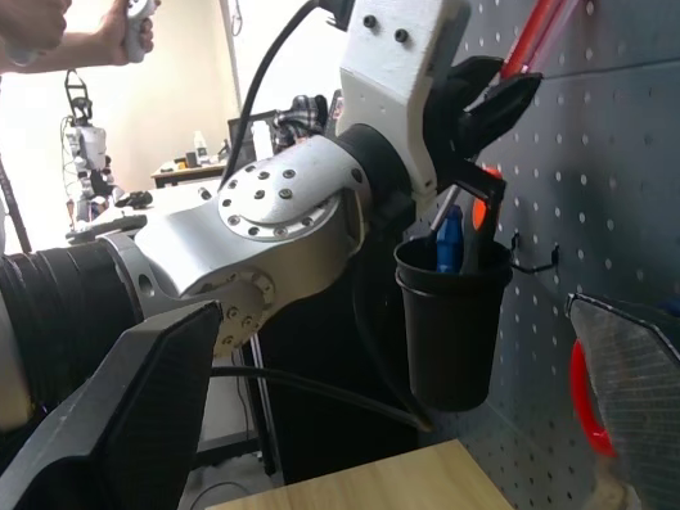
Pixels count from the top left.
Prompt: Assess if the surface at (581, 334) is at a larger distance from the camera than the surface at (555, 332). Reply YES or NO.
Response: NO

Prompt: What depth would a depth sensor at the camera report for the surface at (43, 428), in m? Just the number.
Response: 0.066

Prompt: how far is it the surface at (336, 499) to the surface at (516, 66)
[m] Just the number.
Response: 0.425

